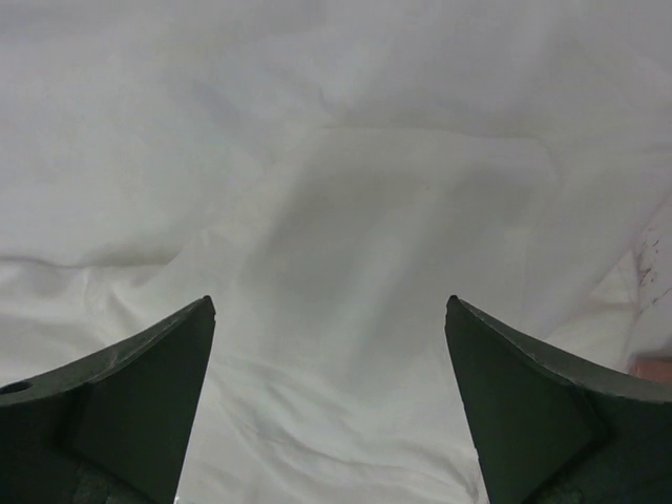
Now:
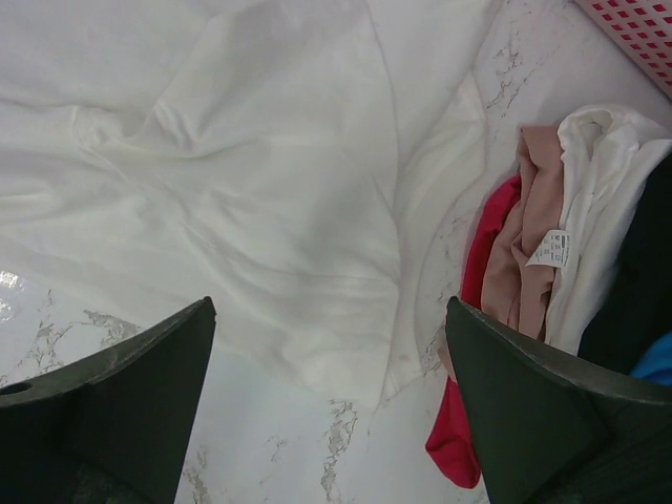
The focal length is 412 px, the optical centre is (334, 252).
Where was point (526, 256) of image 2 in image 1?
out of view
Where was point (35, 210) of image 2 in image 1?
hidden
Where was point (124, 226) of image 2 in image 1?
hidden
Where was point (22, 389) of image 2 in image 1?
on the gripper
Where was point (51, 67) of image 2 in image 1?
[51, 310]
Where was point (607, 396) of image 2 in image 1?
on the gripper
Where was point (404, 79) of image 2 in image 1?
hidden
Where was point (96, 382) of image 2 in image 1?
on the gripper
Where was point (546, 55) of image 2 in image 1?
out of view
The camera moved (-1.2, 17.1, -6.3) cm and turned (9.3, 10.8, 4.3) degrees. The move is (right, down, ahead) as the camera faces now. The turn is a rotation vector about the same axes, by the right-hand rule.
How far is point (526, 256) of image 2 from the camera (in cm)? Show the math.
In image 1: out of view, so can't triangulate
Estimated depth ≈ 26.3 cm
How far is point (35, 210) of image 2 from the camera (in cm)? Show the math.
In image 1: hidden, so can't triangulate
Estimated depth ≈ 23.5 cm
